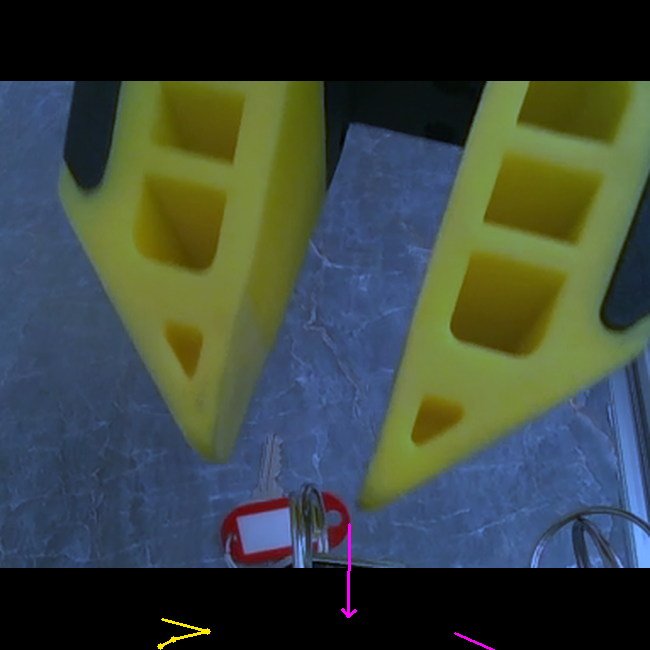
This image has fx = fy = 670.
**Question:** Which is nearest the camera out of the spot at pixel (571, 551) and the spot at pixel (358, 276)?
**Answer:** spot at pixel (571, 551)

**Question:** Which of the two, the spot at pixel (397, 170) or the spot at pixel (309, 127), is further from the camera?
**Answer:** spot at pixel (397, 170)

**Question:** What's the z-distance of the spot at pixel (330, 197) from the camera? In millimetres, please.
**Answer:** 406

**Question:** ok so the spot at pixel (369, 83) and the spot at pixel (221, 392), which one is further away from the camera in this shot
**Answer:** spot at pixel (369, 83)

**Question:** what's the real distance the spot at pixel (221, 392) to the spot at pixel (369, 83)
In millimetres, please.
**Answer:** 73

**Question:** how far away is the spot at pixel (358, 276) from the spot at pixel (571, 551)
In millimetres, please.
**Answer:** 172

